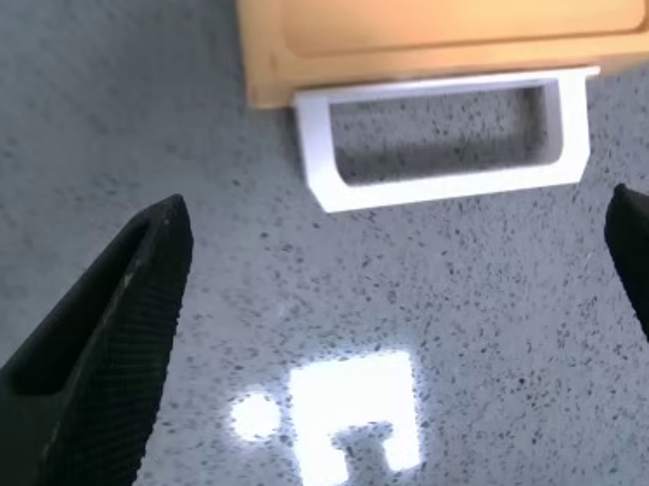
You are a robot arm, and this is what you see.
The depth gap between the point at [620, 268] and the farther point at [532, 459] is 22.1 cm.
The depth of the point at [2, 478] is 6.4 cm.
The depth of the point at [175, 248] is 11.2 cm.
The point at [237, 154] and the point at [620, 268] are 22.0 cm apart.
Measured from the camera, the point at [563, 460] is 33.6 cm away.
